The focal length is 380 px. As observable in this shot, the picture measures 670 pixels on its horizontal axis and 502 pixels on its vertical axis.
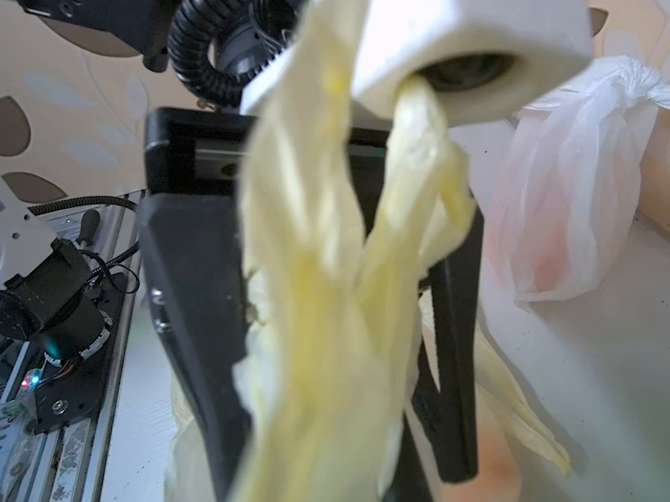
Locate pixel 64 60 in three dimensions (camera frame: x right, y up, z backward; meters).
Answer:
(-0.413, 0.277, -0.610)

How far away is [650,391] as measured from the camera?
0.36 m

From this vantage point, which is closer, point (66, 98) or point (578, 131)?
point (578, 131)

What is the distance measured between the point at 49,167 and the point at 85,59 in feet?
0.67

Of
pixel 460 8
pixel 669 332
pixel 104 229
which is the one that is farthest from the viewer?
pixel 104 229

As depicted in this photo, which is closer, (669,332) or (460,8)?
(460,8)

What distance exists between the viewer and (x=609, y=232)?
1.188 feet

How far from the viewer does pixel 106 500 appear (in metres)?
0.41

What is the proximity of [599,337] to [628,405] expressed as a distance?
7.2 centimetres

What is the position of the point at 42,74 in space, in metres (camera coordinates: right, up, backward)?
(-0.449, 0.259, -0.619)

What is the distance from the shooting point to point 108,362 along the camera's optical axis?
0.51 metres

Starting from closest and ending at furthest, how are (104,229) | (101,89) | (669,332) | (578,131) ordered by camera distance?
(578,131) → (669,332) → (101,89) → (104,229)

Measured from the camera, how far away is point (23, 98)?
2.083 feet

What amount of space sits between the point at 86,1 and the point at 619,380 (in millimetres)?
498

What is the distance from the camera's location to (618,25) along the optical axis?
47.0 centimetres

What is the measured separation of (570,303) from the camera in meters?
0.44

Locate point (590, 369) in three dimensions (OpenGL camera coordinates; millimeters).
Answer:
(270, -116, -383)

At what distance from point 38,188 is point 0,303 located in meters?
0.39

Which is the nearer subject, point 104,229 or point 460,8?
point 460,8

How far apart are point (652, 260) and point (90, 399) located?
0.69 metres

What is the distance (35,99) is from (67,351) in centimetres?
40.0

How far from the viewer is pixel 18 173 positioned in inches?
27.91

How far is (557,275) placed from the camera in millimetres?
386
